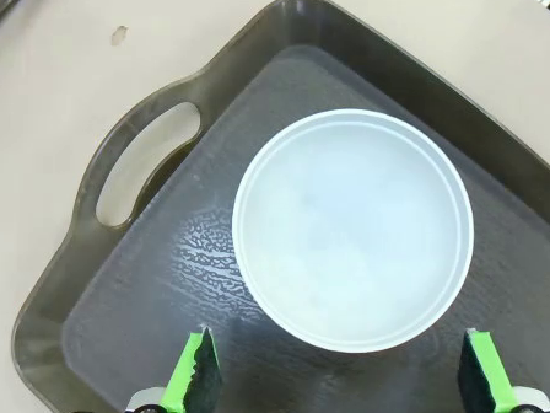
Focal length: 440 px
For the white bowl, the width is 11.3 cm.
